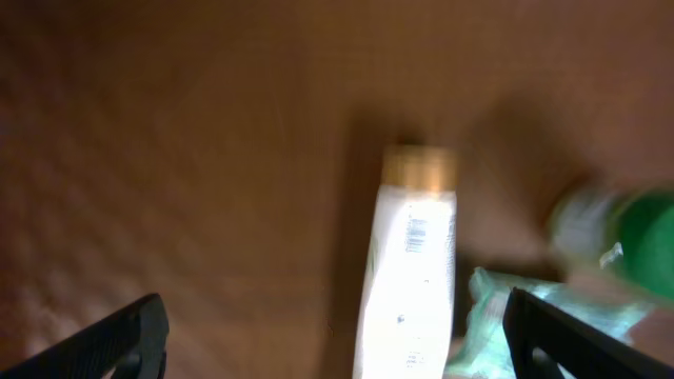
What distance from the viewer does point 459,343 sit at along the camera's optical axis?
25.1cm

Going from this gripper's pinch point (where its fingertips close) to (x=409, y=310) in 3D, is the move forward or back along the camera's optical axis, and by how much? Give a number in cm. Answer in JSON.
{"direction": "forward", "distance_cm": 11.7}

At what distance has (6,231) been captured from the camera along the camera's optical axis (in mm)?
241

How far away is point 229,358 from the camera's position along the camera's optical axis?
0.249 meters

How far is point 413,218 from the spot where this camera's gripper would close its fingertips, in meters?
0.124

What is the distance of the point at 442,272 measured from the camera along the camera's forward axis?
0.213m

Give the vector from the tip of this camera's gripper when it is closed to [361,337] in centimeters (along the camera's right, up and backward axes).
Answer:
(1.6, -6.0, -12.2)

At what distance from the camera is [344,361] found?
0.827 feet

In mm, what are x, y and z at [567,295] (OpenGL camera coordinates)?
(159, -73, -236)

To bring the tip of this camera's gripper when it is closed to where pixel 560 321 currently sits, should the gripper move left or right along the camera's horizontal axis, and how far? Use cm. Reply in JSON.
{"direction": "right", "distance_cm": 5.0}

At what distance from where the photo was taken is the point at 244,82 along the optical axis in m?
0.242

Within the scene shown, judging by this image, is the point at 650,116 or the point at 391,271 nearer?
the point at 391,271

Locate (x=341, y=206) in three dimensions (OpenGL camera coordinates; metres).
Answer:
(0.002, -0.012, -0.248)

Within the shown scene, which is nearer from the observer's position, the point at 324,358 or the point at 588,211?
the point at 588,211

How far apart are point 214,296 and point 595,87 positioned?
319mm

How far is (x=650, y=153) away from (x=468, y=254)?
0.156 meters

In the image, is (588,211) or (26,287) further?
(26,287)

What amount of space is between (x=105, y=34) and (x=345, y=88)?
0.173m

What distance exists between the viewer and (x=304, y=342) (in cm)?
25.1

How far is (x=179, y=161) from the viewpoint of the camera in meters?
0.243

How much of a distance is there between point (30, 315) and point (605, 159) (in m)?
0.435

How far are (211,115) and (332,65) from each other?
0.093 meters

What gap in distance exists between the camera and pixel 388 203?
215 millimetres

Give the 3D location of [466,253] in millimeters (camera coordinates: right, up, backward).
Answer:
(94, -46, -252)

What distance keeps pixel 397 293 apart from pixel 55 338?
24.7cm
